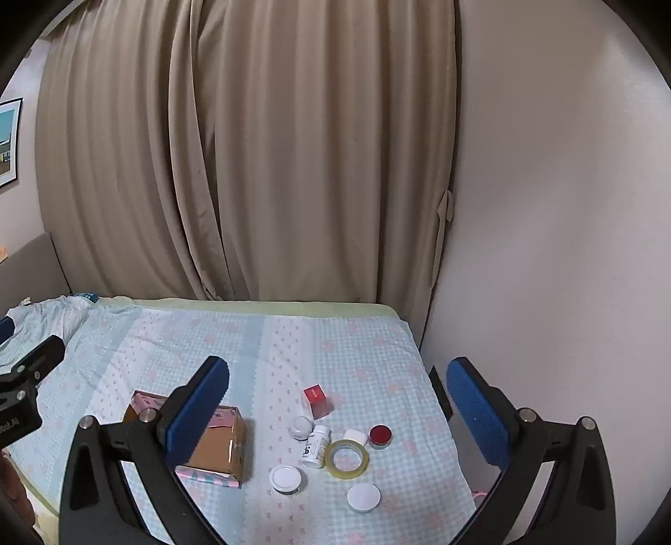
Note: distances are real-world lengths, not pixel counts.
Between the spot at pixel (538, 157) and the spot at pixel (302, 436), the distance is 33.0 inches.
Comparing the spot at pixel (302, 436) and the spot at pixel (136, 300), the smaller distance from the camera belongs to the spot at pixel (302, 436).
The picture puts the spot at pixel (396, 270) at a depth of 40.0 inches.
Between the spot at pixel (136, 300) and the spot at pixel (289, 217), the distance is 32.3 inches.
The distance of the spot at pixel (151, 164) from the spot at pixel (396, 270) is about 42.0 inches.
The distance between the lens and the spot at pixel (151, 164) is 27.8 inches.
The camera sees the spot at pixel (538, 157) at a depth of 15.6 inches.
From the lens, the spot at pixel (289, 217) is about 34.5 inches away.
